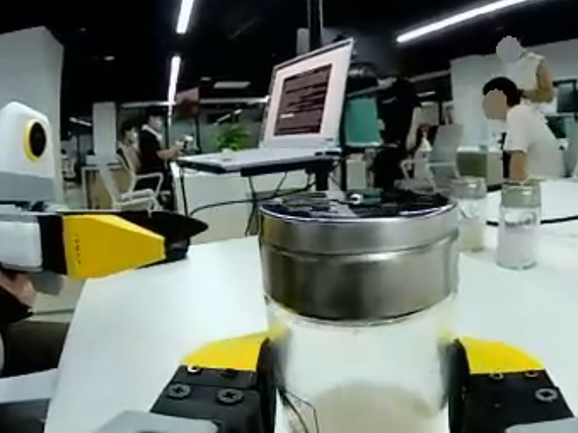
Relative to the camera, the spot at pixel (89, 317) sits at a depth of 28.6 cm.
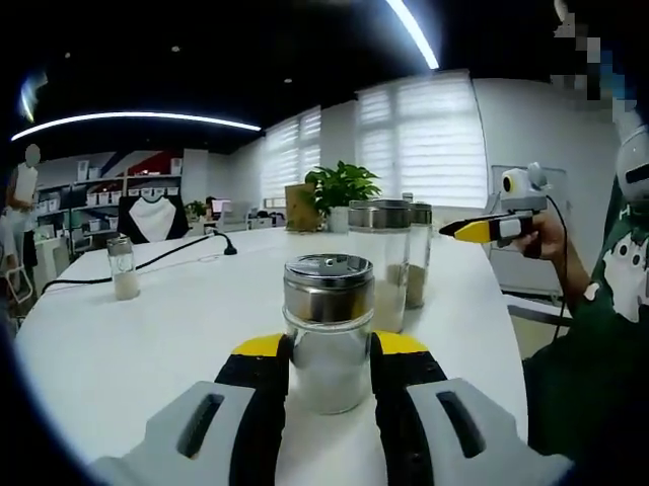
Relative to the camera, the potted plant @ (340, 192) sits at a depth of 99.6 cm.
